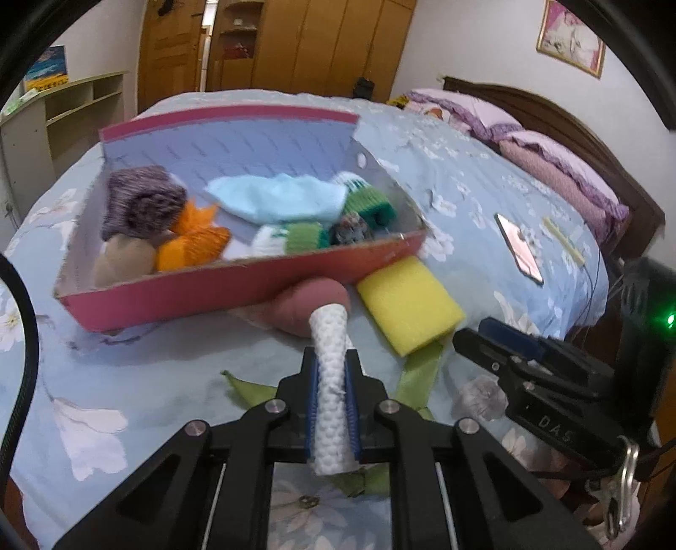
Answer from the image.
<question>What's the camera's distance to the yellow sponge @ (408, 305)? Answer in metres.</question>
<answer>about 0.178 metres</answer>
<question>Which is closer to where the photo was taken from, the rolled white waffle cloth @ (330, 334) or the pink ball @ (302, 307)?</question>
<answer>the rolled white waffle cloth</answer>
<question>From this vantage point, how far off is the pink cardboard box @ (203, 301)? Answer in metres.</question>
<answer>about 0.151 metres</answer>
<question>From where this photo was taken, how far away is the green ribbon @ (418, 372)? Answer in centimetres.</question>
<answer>about 16.6 centimetres</answer>
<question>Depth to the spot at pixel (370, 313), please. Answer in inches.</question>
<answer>about 7.6 inches</answer>
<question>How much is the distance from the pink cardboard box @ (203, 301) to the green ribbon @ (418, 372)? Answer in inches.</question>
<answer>about 6.0 inches</answer>
